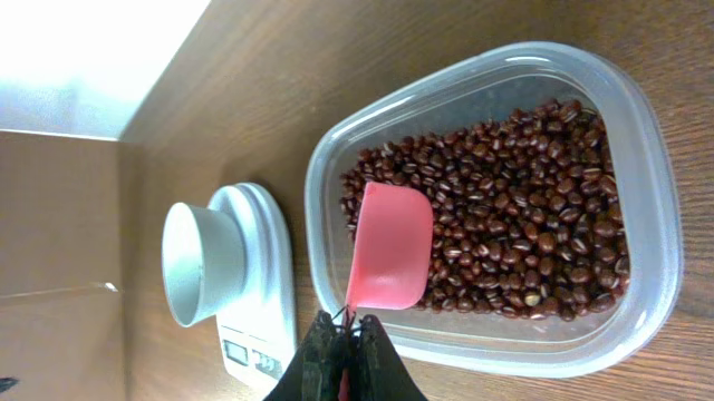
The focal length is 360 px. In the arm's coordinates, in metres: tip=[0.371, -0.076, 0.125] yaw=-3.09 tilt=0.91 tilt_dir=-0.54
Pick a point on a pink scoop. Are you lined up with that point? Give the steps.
Pink scoop: pixel (395, 224)
Going straight down, the gripper lands at: (506, 285)
Gap right in the picture ≈ 0.000 m
Gap up in the picture ≈ 0.028 m
Picture right, in the arm's axes = (cos(yaw), sin(yaw)) = (cos(-3.09), sin(-3.09)) = (-0.999, -0.052)
Picture up, in the arm's axes = (-sin(yaw), cos(yaw)) = (0.052, -0.999)
Move = gap right × picture right + gap up × picture up = 0.000 × (-0.999, -0.052) + 0.028 × (0.052, -0.999) = (0.001, -0.028) m
Goal = tip + move = (0.371, -0.076) + (0.001, -0.028) = (0.372, -0.104) m
Distance to move = √(0.001² + (-0.028)²) = 0.028 m
Lined up (within 0.02 m)? 0.028 ≥ 0.02, so no
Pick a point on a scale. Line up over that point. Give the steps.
Scale: pixel (257, 318)
Going straight down, the gripper lands at: (506, 285)
Gap right in the picture ≈ -0.264 m
Gap up in the picture ≈ -0.077 m
Picture right, in the arm's axes = (cos(yaw), sin(yaw)) = (cos(-3.09), sin(-3.09)) = (-0.999, -0.052)
Picture up, in the arm's axes = (-sin(yaw), cos(yaw)) = (0.052, -0.999)
Move = gap right × picture right + gap up × picture up = -0.264 × (-0.999, -0.052) + (-0.077) × (0.052, -0.999) = (0.260, 0.091) m
Goal = tip + move = (0.371, -0.076) + (0.260, 0.091) = (0.631, 0.015) m
Distance to move = √(0.260² + 0.091²) = 0.275 m
Lined up before the move (within 0.02 m)? 0.275 ≥ 0.02, so no
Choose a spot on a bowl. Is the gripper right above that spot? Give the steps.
Bowl: pixel (521, 74)
Going straight down, the gripper lands at: (506, 285)
Gap right in the picture ≈ 0.017 m
Gap up in the picture ≈ 0.081 m
Picture right, in the arm's axes = (cos(yaw), sin(yaw)) = (cos(-3.09), sin(-3.09)) = (-0.999, -0.052)
Picture up, in the arm's axes = (-sin(yaw), cos(yaw)) = (0.052, -0.999)
Move = gap right × picture right + gap up × picture up = 0.017 × (-0.999, -0.052) + 0.081 × (0.052, -0.999) = (-0.013, -0.082) m
Goal = tip + move = (0.371, -0.076) + (-0.013, -0.082) = (0.358, -0.158) m
Distance to move = √((-0.013)² + (-0.082)²) = 0.083 m
Lined up (within 0.02 m)? 0.083 ≥ 0.02, so no
